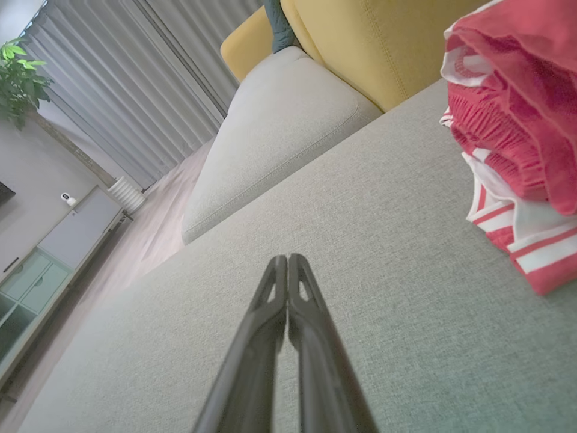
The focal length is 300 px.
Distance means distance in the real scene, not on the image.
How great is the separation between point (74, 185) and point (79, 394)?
349.2 cm

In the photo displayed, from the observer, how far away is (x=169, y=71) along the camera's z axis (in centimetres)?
345.0

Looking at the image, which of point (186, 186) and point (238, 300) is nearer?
point (238, 300)

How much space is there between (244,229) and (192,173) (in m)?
2.77

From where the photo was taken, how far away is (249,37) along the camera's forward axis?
98.45 inches

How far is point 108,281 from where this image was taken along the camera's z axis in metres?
2.06

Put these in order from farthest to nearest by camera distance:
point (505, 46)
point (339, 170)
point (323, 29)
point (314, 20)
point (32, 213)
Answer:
point (32, 213)
point (314, 20)
point (323, 29)
point (339, 170)
point (505, 46)

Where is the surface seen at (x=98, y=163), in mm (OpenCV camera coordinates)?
(-2293, -642, 3578)

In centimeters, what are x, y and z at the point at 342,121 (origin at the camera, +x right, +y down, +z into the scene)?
(10.9, -19.2, 61.7)

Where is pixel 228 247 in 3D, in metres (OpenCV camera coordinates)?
(-0.079, 0.041, 0.387)

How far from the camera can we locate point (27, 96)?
9.288 feet

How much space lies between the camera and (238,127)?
1004 millimetres

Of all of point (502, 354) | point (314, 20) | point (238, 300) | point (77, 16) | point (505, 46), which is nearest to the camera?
point (502, 354)

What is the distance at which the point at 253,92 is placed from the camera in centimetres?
147.7

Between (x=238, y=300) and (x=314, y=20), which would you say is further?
(x=314, y=20)

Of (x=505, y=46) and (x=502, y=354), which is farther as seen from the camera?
(x=505, y=46)

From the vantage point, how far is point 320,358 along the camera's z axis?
62 mm

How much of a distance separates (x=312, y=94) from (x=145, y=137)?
3.62 m

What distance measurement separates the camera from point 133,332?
0.38 meters

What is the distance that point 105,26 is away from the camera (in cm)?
318.3

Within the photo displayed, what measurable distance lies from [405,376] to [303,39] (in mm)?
1783

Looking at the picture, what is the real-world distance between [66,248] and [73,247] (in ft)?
0.21

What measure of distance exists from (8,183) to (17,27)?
6.128 feet
